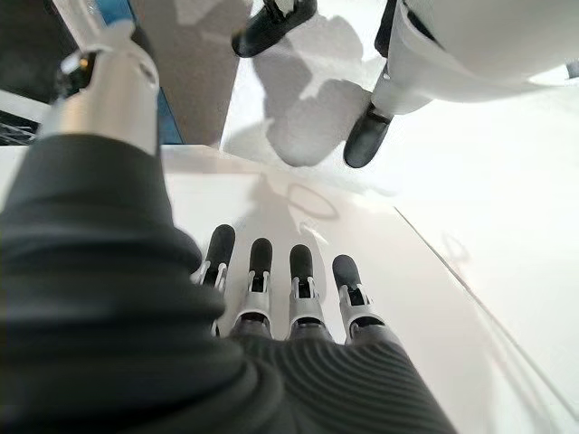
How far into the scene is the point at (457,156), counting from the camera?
approx. 61.9 centimetres
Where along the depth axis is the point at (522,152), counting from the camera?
approx. 59.6 centimetres
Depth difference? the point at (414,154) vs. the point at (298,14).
approx. 9.0 centimetres
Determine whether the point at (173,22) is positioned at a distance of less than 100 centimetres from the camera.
yes
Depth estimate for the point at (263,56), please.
approx. 62.4 centimetres
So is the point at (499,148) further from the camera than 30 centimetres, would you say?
yes
